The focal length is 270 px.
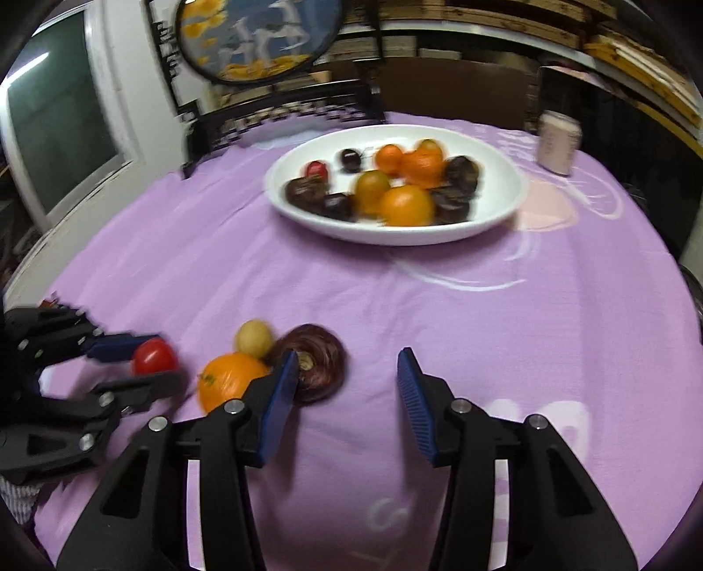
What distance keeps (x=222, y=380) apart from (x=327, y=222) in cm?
11.6

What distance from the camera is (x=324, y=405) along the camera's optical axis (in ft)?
0.422

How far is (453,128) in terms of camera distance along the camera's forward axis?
16.09 inches

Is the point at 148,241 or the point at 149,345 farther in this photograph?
the point at 148,241

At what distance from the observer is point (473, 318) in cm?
15.2

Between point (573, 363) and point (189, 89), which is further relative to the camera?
point (189, 89)

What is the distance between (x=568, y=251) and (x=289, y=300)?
0.771ft

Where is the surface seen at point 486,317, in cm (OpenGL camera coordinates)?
(8.5, -1.9, -15.1)

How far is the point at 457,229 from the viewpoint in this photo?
0.157 m

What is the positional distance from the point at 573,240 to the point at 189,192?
1.626 ft

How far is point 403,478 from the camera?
0.325ft

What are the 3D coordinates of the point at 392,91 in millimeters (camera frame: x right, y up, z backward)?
(182, 804, -889)

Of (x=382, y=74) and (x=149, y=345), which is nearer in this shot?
(x=149, y=345)

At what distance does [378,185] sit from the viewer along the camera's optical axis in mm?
198

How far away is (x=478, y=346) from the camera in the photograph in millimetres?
139

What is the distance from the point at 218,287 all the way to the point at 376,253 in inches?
4.91

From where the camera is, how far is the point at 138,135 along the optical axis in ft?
2.725

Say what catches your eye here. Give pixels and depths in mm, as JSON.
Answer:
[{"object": "yellow fruit", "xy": [253, 338], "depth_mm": 136}, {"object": "dark brown fruit", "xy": [318, 366], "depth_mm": 125}]
